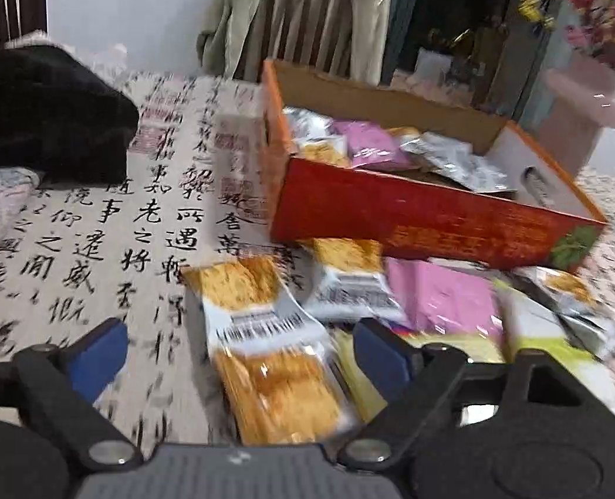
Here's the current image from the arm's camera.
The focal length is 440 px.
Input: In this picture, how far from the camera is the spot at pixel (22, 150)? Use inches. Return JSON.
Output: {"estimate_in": 10.6}
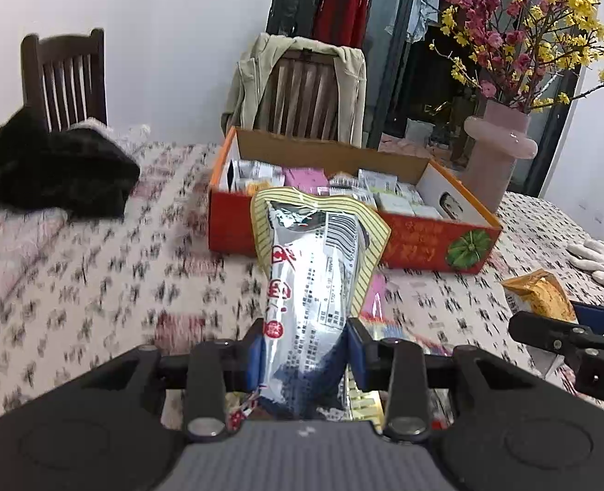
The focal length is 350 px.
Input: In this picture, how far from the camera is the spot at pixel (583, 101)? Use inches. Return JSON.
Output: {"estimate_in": 71.4}
